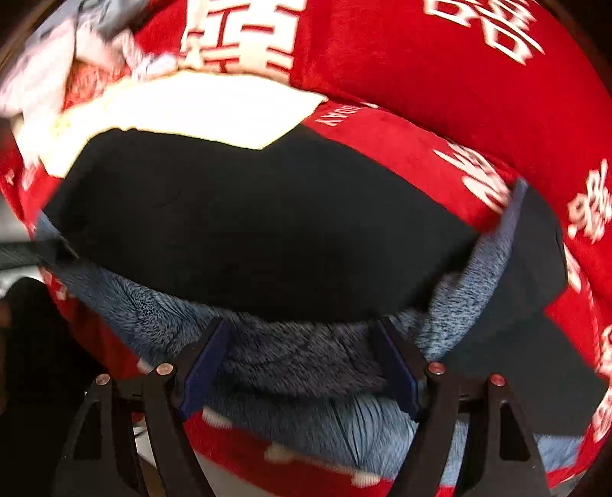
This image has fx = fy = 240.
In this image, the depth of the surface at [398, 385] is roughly 7.4 centimetres.
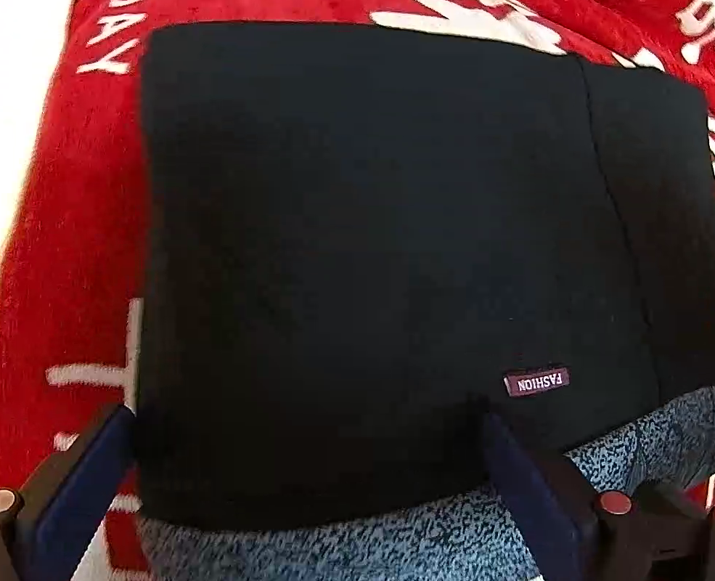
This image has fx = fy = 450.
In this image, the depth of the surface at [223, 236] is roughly 11.2 centimetres.
